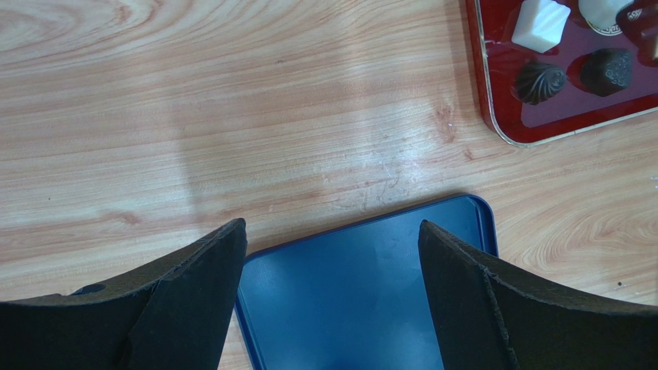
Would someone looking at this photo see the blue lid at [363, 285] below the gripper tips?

Yes

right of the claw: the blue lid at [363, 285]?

Yes

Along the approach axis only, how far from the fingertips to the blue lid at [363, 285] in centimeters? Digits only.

1.8

